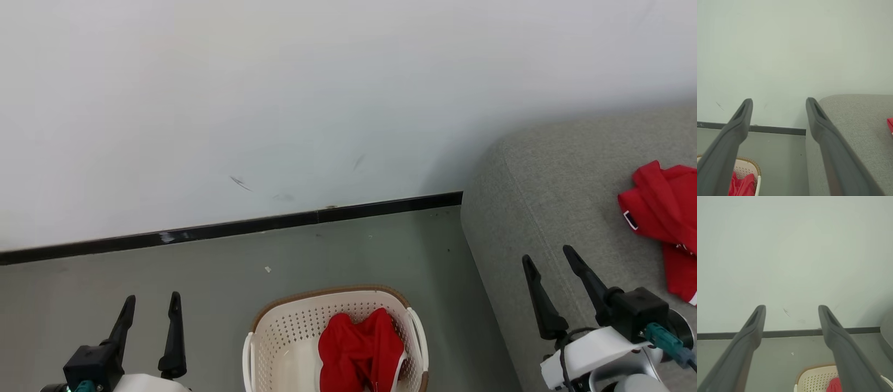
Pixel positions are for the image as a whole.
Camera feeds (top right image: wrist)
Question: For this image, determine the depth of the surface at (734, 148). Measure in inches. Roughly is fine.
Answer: Around 3 in

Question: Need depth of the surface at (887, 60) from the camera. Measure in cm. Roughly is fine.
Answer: Around 55 cm

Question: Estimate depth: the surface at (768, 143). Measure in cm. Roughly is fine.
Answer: Around 71 cm

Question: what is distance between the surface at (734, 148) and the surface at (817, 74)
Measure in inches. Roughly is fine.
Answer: Around 21 in

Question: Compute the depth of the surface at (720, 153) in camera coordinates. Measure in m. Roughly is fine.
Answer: Around 0.06 m

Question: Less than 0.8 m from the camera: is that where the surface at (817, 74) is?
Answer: Yes

